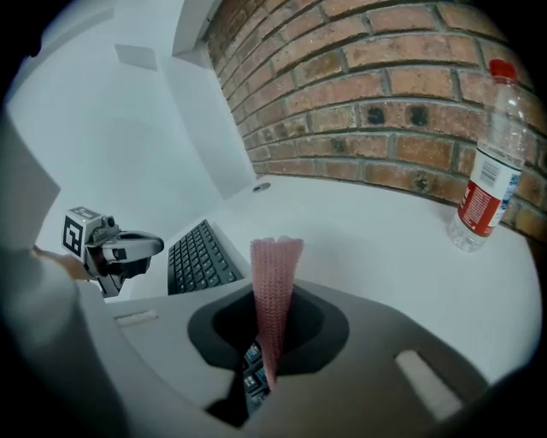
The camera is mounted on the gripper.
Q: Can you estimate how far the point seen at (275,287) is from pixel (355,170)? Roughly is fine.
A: ~31 cm.
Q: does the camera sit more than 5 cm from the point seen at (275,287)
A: Yes.
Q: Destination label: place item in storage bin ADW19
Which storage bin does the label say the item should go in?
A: Bin ADW19
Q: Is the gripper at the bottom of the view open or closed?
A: It looks closed around a pink textured item.
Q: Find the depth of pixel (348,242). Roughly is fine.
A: ~17 cm.
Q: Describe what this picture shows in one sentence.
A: A wide-angle view from a gripper shows a pink textured item in front of a white desk with a black keyboard and a clear plastic bottle by a brick wall, while another device with a black-and-white marker is visible on the left.
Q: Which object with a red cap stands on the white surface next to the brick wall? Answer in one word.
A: Bottle
